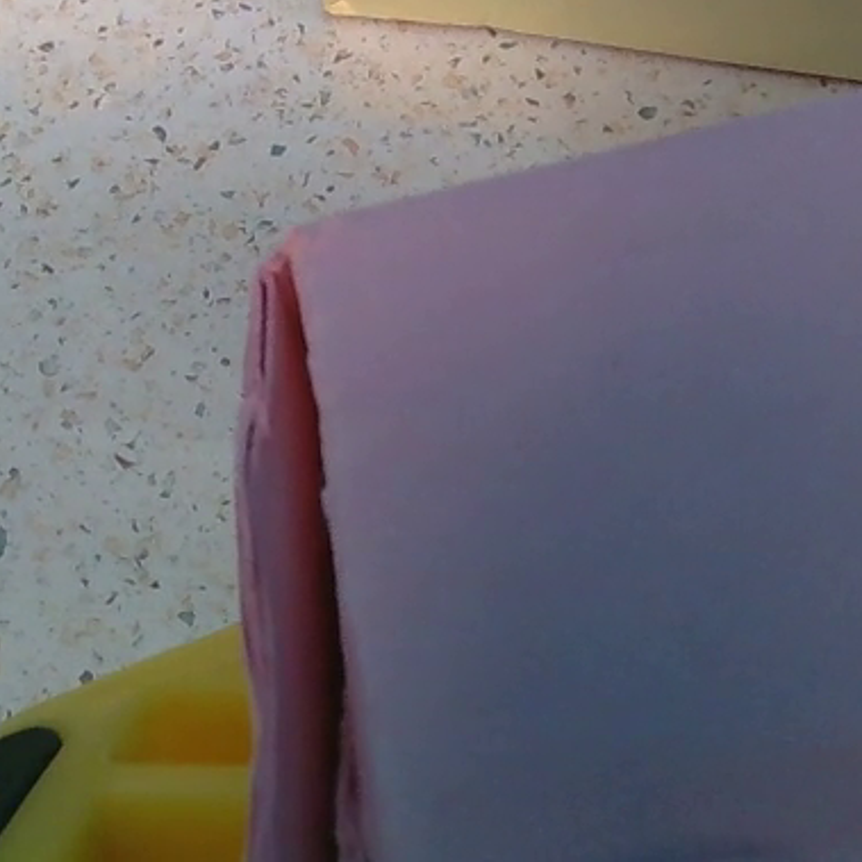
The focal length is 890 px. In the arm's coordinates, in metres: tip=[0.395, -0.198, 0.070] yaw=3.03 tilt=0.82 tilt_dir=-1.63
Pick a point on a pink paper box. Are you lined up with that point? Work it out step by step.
Pink paper box: at (672, 476)
Spot straight below the gripper: (387, 640)
Offset right in the picture: about 0.017 m
Offset up in the picture: about 0.008 m
Picture right, in the arm's axes = (cos(yaw), sin(yaw)) = (cos(3.03), sin(3.03)) = (-0.994, 0.111)
Picture up, in the arm's axes = (-sin(yaw), cos(yaw)) = (-0.111, -0.994)
Move = offset right * picture right + offset up * picture up = 0.017 * (-0.994, 0.111) + 0.008 * (-0.111, -0.994) = (-0.018, -0.006) m
Target = tip + move = (0.395, -0.198) + (-0.018, -0.006) = (0.377, -0.204) m
Length of the move = sqrt((-0.018)^2 + (-0.006)^2) = 0.019 m
Lined up (within 0.02 m)? 0.019 < 0.02, so yes
